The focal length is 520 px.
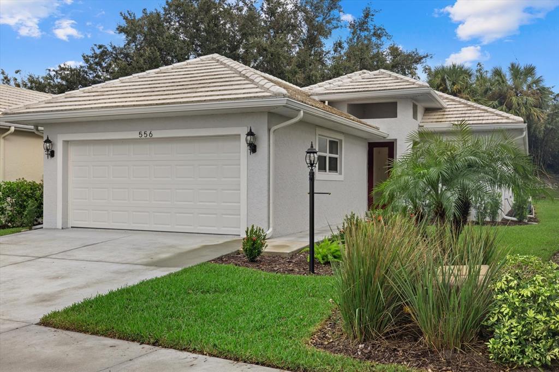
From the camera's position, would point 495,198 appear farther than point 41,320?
Yes

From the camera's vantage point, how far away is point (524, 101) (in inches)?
1244

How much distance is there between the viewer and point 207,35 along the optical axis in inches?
1232

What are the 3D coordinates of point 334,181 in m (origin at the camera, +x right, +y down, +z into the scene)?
(1.52, -0.11, 14.30)

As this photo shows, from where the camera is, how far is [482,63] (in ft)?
122

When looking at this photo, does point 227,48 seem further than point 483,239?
Yes

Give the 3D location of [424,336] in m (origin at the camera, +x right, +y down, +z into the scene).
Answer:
(1.26, 1.30, 4.46)

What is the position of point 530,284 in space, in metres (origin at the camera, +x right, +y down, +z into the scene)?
(2.04, 0.80, 4.20)

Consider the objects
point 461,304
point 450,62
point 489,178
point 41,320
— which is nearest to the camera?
point 461,304

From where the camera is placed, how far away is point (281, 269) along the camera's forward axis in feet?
26.6

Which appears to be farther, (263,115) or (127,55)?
(127,55)

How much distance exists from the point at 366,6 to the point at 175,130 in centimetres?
2917

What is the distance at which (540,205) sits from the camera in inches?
1003

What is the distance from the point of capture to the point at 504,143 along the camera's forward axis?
7730mm

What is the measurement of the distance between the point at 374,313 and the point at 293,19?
31797 mm

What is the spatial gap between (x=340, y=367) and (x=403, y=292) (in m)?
0.96

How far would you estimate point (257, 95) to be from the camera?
10430 mm

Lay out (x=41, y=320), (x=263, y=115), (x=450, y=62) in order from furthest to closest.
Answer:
(x=450, y=62)
(x=263, y=115)
(x=41, y=320)

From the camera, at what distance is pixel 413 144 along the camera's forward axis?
8.51 metres

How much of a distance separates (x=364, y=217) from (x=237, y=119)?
469cm

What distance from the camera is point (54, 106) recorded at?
12578 mm

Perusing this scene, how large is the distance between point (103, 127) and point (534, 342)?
10.7 m

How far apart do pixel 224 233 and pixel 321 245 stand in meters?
3.31
